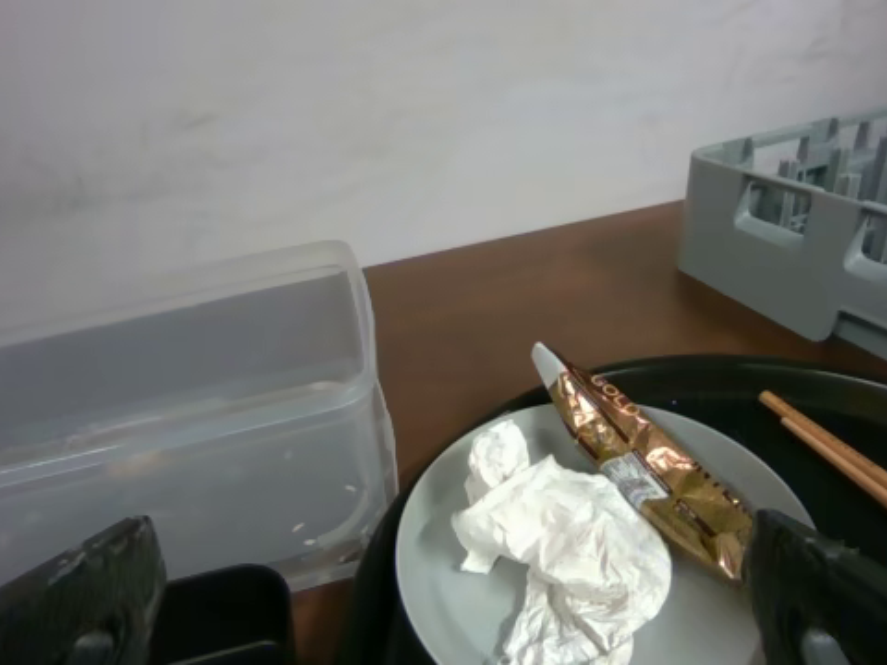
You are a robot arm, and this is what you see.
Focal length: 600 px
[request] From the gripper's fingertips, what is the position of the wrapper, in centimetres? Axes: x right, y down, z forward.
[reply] (10.4, 4.1, 19.3)
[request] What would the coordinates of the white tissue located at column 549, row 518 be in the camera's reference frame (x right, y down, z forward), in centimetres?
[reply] (4.1, 8.1, 26.6)
